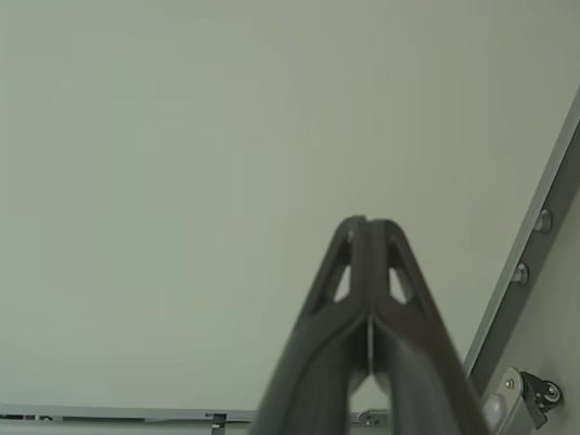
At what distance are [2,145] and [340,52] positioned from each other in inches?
16.08

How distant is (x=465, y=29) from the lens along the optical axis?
0.597 m

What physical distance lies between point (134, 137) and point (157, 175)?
0.183 feet

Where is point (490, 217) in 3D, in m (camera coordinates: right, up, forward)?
(0.291, -0.001, 0.742)

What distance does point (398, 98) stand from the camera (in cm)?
64.2

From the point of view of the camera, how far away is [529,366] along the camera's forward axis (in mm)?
832

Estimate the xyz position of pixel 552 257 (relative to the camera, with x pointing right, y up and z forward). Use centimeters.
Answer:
(41.1, -6.4, 79.4)

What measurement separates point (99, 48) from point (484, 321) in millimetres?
687

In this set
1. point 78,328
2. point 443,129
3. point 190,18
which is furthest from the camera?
point 78,328

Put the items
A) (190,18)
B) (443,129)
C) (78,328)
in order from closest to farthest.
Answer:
(190,18) → (443,129) → (78,328)

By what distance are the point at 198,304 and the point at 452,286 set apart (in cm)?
38.3

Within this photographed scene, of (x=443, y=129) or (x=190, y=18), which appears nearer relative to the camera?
(x=190, y=18)

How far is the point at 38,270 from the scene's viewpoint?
2.440ft

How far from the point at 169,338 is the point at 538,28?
0.668 m

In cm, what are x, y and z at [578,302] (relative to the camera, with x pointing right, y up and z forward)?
(41.1, -12.2, 72.1)

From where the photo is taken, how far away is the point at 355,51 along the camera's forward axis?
0.610 metres

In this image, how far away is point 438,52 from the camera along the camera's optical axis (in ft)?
2.008

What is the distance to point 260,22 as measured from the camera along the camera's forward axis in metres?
0.591

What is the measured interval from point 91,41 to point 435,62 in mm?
391

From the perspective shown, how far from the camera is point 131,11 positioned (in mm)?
576

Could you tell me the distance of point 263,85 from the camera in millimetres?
629

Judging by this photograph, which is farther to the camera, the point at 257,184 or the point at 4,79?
the point at 257,184
